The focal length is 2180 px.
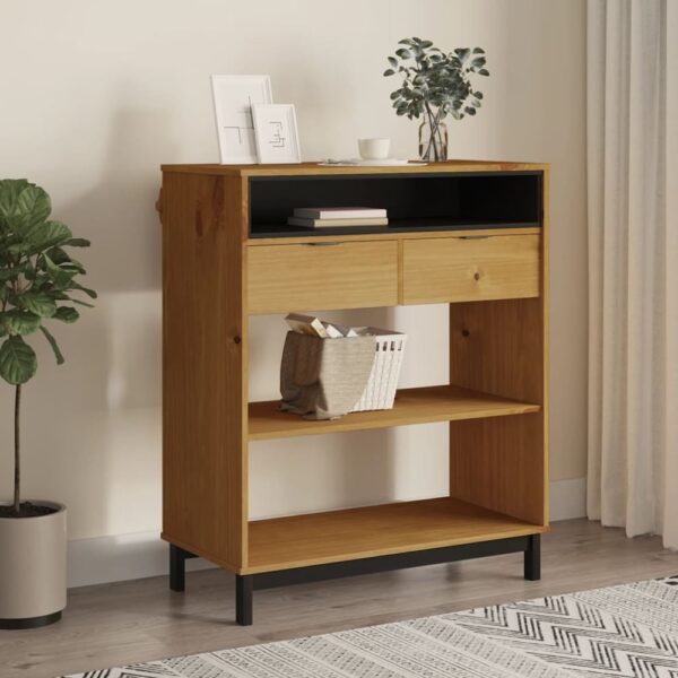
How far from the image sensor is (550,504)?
694 centimetres

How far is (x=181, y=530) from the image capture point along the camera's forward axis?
5663 mm

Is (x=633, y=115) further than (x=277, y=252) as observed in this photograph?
Yes

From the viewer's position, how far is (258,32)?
5.96 meters

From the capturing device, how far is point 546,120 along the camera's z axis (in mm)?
6749

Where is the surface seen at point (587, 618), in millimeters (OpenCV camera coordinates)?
(612, 690, 5374)

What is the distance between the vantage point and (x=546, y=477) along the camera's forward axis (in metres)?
5.85

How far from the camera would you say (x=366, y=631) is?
206 inches

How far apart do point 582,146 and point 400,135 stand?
786 millimetres

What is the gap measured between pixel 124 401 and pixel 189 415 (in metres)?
0.36

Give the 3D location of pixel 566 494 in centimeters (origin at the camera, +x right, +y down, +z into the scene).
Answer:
(73, 50, 699)

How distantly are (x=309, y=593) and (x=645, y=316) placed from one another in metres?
1.49

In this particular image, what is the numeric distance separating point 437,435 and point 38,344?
147cm

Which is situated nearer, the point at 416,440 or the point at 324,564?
the point at 324,564

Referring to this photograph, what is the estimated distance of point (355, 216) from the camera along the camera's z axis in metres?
5.36

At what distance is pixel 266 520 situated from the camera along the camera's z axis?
19.6ft

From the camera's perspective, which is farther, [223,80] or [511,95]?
[511,95]

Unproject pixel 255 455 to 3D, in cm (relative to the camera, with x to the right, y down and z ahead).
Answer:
(-24, 33, 617)

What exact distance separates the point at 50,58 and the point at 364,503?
1716 millimetres

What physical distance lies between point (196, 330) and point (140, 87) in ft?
2.37

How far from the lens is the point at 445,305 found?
6561 mm
